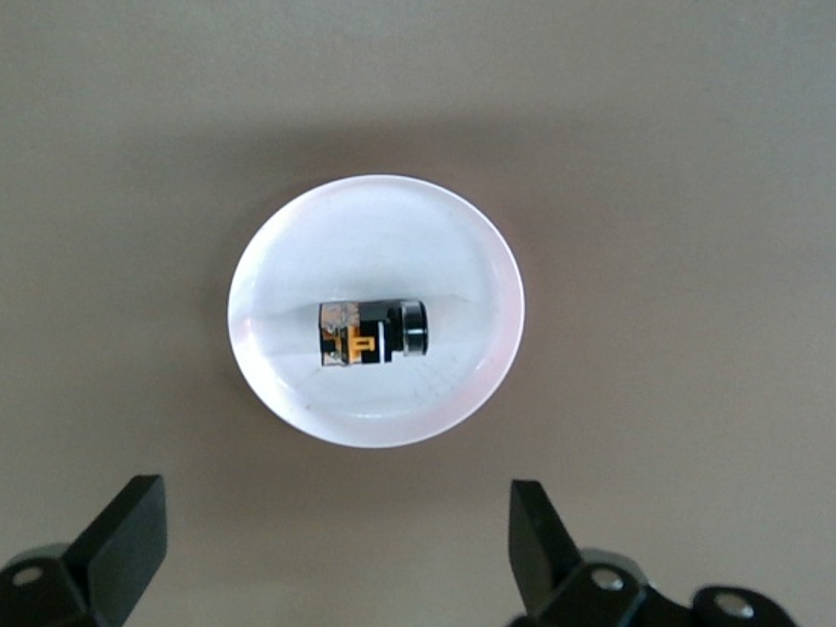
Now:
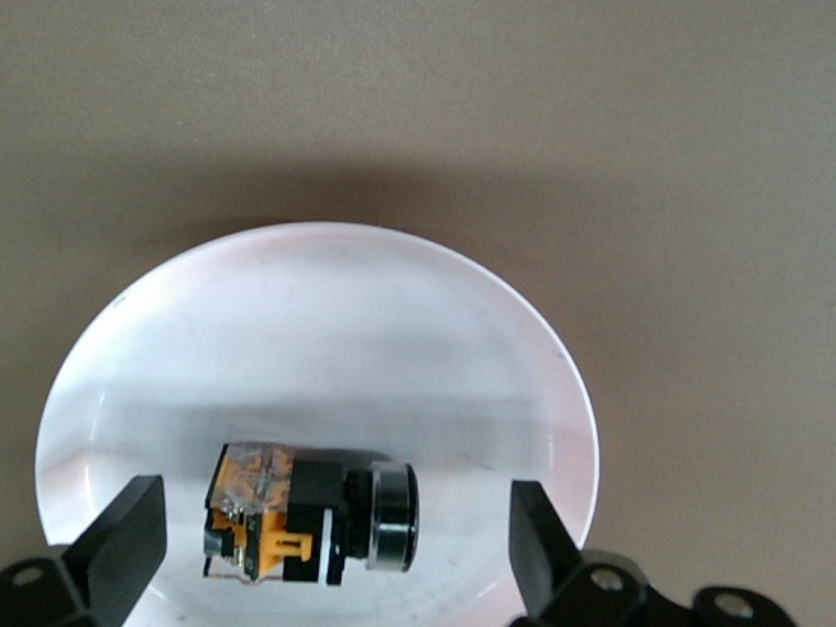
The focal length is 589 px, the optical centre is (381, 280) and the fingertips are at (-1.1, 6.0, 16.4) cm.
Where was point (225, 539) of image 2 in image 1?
[330, 344]
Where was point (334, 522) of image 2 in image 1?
[384, 328]
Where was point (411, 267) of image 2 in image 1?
[410, 194]
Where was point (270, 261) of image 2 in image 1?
[332, 201]
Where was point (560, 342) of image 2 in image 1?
[497, 230]
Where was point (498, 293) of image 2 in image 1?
[458, 204]
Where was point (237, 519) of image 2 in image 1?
[335, 333]
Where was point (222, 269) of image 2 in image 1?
[307, 208]
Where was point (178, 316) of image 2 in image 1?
[287, 238]
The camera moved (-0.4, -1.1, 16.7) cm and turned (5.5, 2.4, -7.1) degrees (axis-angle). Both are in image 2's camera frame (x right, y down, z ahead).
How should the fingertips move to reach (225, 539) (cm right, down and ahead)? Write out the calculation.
In image 1: (330, 344)
Lens distortion: small
Corrected for the turn = (330, 344) rotated by (-5.5, -2.4, 7.1) degrees = (293, 394)
Shift in y = 394 - 539 = -145 px
Pixels from centre = 394 - 280 = 114 px
Depth = (focal length × move down - pixels from centre × move ahead) / shift = (589 × (-1.1) - 114 × 16.7) / (-145) = (-647.9 - 1903.8) / (-145) = -2551.7 / (-145) = 17.6 cm
Right of the camera = (x - centre x) × depth / focal length = (225 - 381) × 17.6 / 589 = -4.7 cm
Down from the camera = (y - centre y) × depth / focal length = (539 - 280) × 17.6 / 589 = 7.7 cm
From the fingertips = (right, down, depth) - fingertips = (-4.7, 7.7, 17.6) - (-1.1, 6.0, 16.4) = (-3.6, 1.7, 1.2) cm
Between the fingers? no
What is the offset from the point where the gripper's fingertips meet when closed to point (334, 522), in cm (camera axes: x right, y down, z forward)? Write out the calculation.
In image 1: (384, 328)
Lens distortion: small
Corrected for the turn = (384, 328) rotated by (-5.5, -2.4, 7.1) degrees = (350, 384)
Shift in y = 384 - 522 = -138 px
Pixels from centre = 384 - 280 = 104 px
Depth = (focal length × move down - pixels from centre × move ahead) / shift = (589 × (-1.1) - 104 × 16.7) / (-138) = (-647.9 - 1736.8) / (-138) = -2384.7 / (-138) = 17.3 cm
Right of the camera = (x - centre x) × depth / focal length = (334 - 381) × 17.3 / 589 = -1.4 cm
Down from the camera = (y - centre y) × depth / focal length = (522 - 280) × 17.3 / 589 = 7.1 cm
From the fingertips = (right, down, depth) - fingertips = (-1.4, 7.1, 17.3) - (-1.1, 6.0, 16.4) = (-0.3, 1.1, 0.9) cm
Between the fingers? maybe
